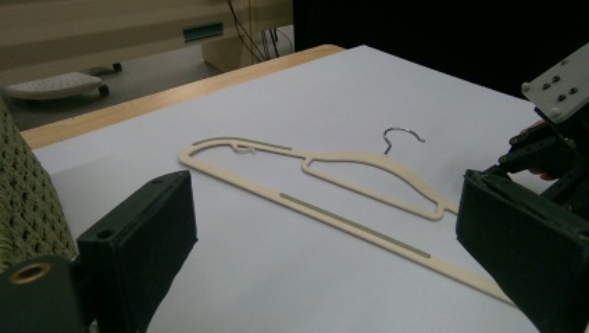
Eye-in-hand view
**What distance is there between the surface at [3, 74] and the surface at [449, 181]?**
about 1464 mm

**Can you tell me whether the surface at [3, 74] or the surface at [470, 282] is closer to the camera?**
the surface at [470, 282]

**Please report the distance between the lens and the surface at [211, 149].**
about 367 mm

**Which is farther from the spot the photo was taken from, the surface at [329, 287] or the surface at [449, 181]?**
the surface at [449, 181]

**How far back is the surface at [307, 46] relative to the surface at [357, 78], as seen by the camera?**
about 959 mm

